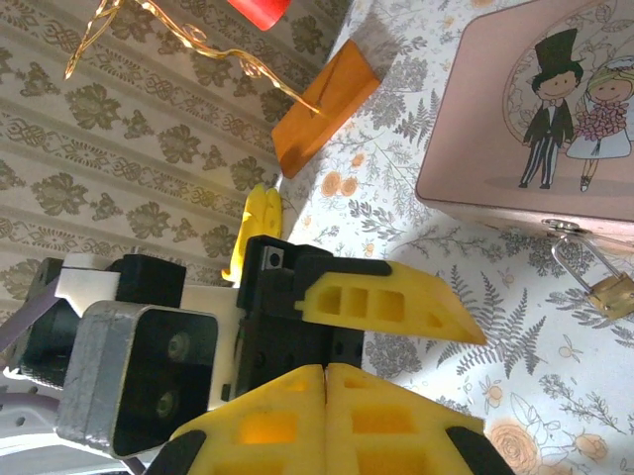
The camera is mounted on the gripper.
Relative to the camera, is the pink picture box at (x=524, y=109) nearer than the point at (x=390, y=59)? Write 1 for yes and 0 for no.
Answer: 1
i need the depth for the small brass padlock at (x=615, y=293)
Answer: 27 cm.
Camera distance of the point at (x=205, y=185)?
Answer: 70 cm.
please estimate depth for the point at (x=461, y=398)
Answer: 35 cm.
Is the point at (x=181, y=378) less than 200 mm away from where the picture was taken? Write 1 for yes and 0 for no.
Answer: 1
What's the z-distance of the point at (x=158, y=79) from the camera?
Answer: 61 cm.
